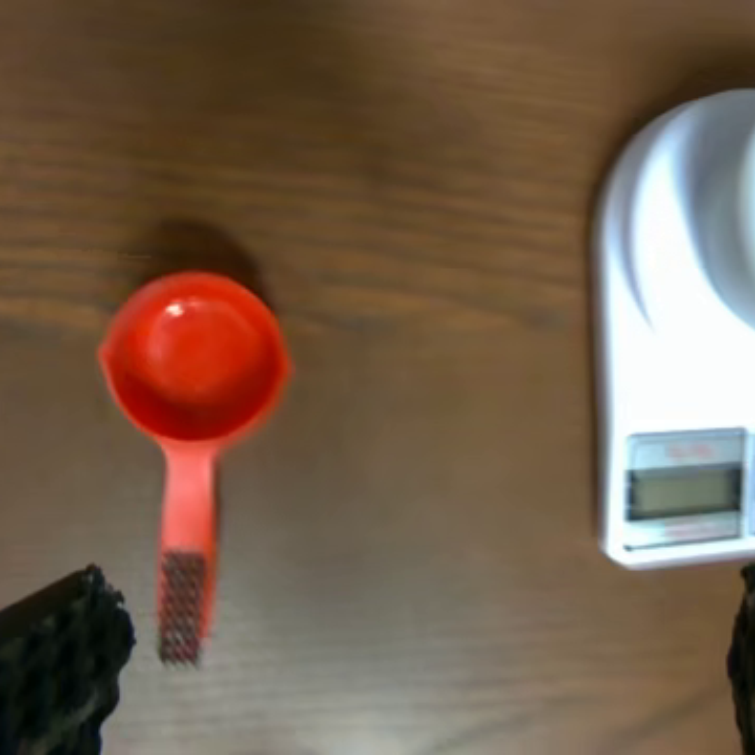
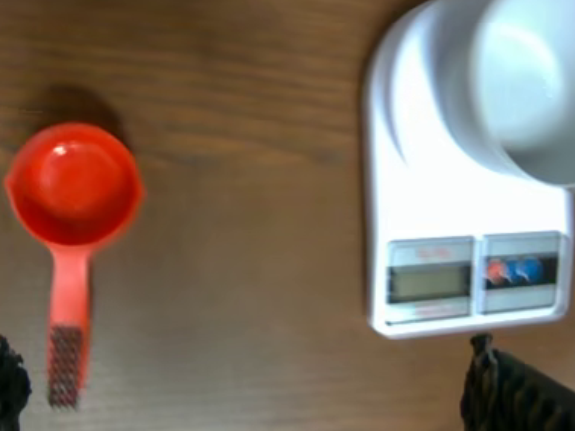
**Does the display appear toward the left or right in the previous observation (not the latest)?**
right

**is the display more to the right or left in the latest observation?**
right

